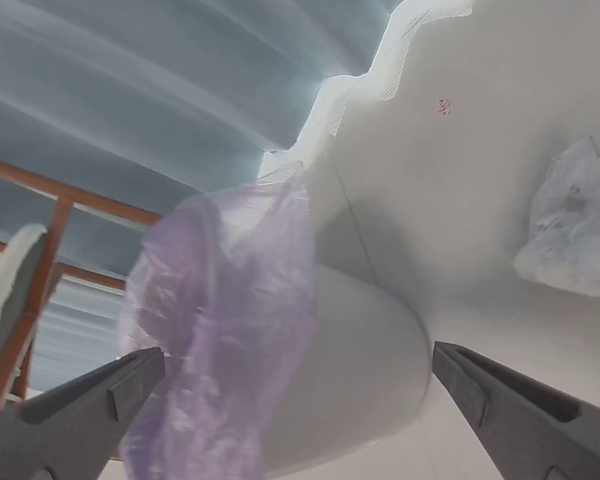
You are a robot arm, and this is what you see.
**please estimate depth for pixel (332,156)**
about 52.5 centimeters

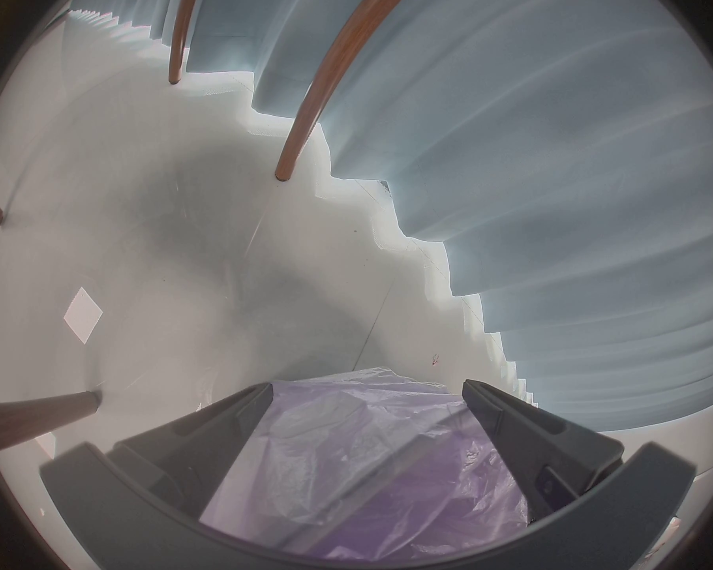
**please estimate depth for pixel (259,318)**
about 26.3 centimeters

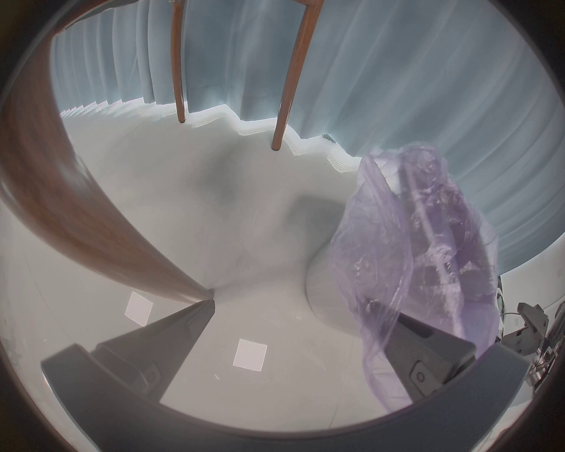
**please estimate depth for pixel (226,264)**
about 27.0 centimeters

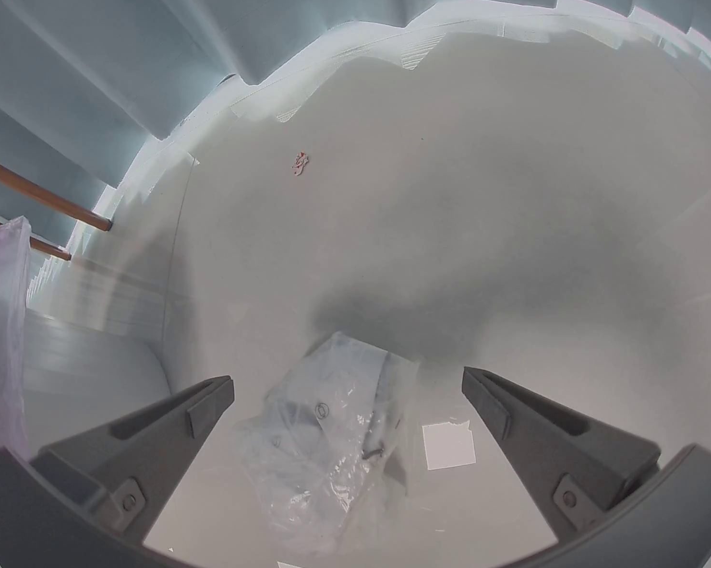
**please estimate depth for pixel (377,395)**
about 11.4 centimeters

